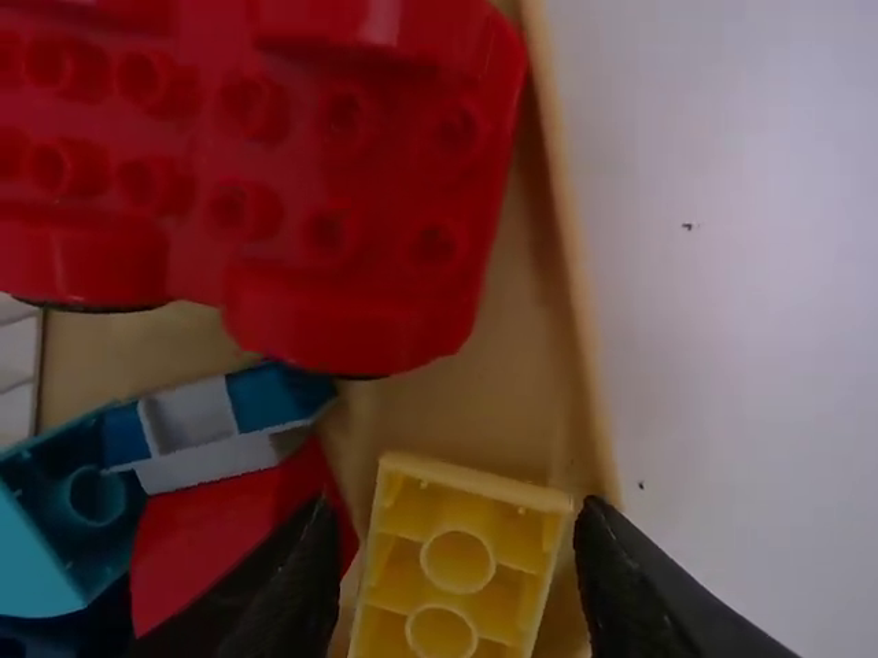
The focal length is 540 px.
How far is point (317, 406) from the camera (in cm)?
10.4
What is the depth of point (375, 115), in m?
0.076
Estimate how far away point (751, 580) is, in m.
0.108
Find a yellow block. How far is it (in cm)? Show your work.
Pixel: (460, 565)
Edge pixels: (366, 554), (549, 584)
Size in the image = √((549 − 366)² + (584 − 554)²) = 185 px
Real size ≈ 3.3 cm
Distance = focal length × real size ÷ size in the image = 540 × 3.3 ÷ 185 = 9.6 cm
